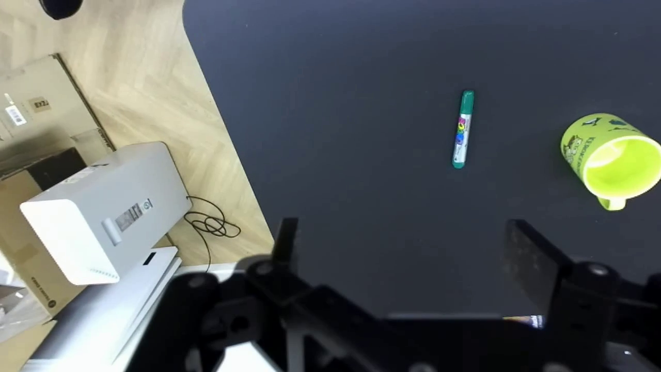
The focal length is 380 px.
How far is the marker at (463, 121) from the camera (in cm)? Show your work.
Real size ~ 12.0 cm
Opposite edges: (457, 168), (468, 89)
Size in pixels = sqrt((468 - 457)**2 + (168 - 89)**2) = 80 px
Depth = focal length * real size / size in pixels = 380 * 12.0 / 80 = 57.0 cm
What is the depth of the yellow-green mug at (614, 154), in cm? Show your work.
Real size ~ 12.2 cm
Opposite edges: (585, 116), (643, 192)
Size in pixels = sqrt((643 - 585)**2 + (192 - 116)**2) = 96 px
Depth = focal length * real size / size in pixels = 380 * 12.2 / 96 = 48.3 cm
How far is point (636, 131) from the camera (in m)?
0.46
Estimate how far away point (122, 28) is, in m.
1.42
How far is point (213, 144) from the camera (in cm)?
158.9
